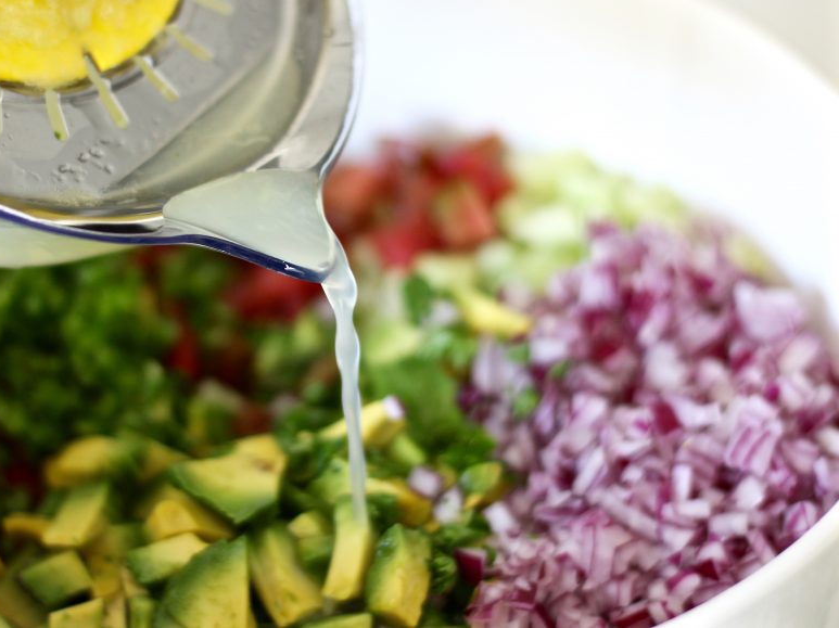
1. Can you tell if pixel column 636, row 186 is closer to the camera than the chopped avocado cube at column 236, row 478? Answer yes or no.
no
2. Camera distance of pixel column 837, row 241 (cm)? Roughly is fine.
~34 centimeters
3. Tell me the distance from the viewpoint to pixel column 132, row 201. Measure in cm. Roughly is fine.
~29 centimeters
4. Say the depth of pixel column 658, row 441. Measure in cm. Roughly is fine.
~32 centimeters
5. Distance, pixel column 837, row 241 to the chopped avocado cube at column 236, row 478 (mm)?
~119 millimeters
